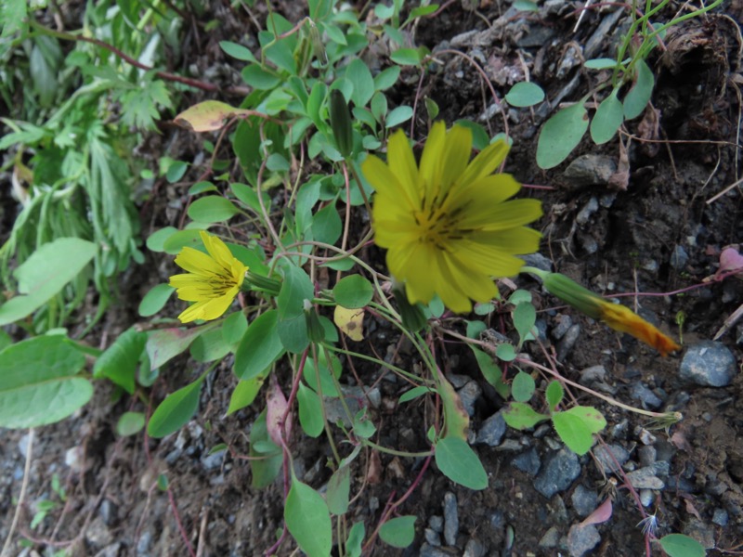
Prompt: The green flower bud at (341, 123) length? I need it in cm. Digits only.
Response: 1.0

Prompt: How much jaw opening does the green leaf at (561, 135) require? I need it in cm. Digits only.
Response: 0.7

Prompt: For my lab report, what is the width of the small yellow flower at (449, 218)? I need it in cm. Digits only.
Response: 2.5

